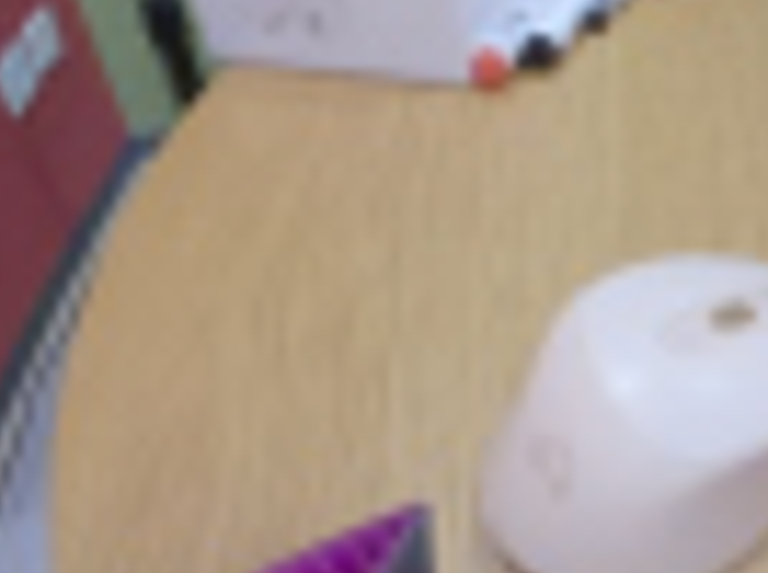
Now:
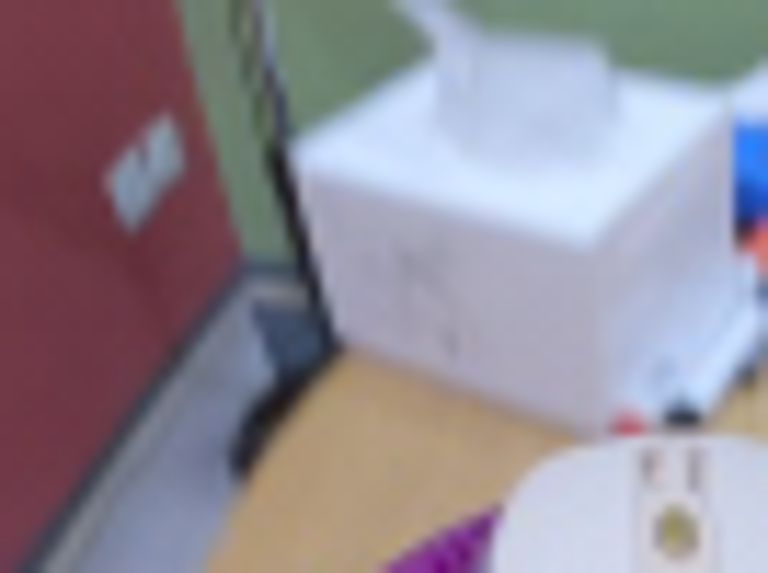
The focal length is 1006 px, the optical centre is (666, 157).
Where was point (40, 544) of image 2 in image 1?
out of view
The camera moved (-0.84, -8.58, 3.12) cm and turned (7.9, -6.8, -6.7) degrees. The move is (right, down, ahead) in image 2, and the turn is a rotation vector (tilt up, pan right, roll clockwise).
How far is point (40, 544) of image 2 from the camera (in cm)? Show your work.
Match in image 1: out of view, so can't triangulate
Depth ≈ 110.9 cm
